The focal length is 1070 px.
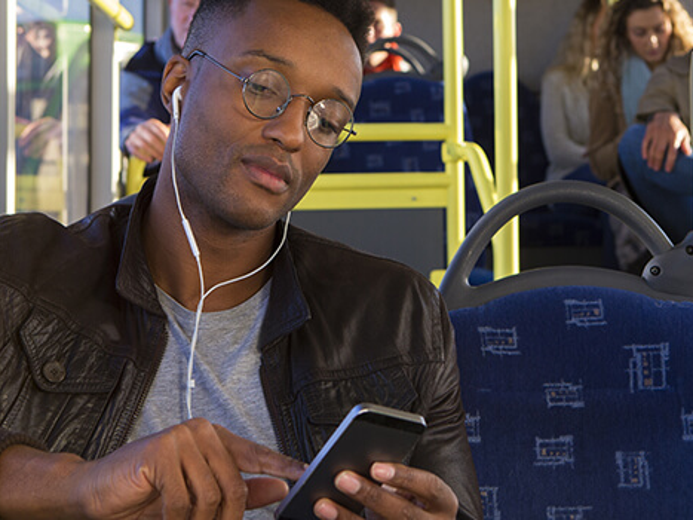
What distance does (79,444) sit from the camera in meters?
1.22

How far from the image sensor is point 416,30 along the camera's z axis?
5750mm

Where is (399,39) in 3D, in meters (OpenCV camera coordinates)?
(0.21, -0.86, 4.19)

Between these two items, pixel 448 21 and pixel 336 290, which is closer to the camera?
pixel 336 290

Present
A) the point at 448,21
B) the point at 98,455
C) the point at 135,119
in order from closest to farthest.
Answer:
the point at 98,455, the point at 448,21, the point at 135,119

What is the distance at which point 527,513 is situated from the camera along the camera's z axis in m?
1.44

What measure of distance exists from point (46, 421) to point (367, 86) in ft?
8.80

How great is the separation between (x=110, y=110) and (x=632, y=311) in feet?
7.72

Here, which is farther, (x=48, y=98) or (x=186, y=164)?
(x=48, y=98)

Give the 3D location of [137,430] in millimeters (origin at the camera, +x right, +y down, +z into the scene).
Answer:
(-242, 197, 1262)

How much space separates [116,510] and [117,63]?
2.78 meters

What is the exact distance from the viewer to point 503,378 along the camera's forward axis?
148cm

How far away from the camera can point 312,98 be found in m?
1.32

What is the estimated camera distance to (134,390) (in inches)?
49.2

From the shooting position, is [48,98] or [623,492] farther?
[48,98]

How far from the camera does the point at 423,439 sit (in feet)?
4.33

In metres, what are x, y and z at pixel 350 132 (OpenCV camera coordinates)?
(0.01, -0.16, 1.36)

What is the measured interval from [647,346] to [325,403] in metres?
0.47

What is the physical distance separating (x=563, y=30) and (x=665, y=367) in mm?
4636

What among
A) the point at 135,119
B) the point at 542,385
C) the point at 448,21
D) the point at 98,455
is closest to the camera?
the point at 98,455

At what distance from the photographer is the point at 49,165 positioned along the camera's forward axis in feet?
9.70

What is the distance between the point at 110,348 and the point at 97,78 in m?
2.32

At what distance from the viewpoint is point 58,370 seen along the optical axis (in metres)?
1.23
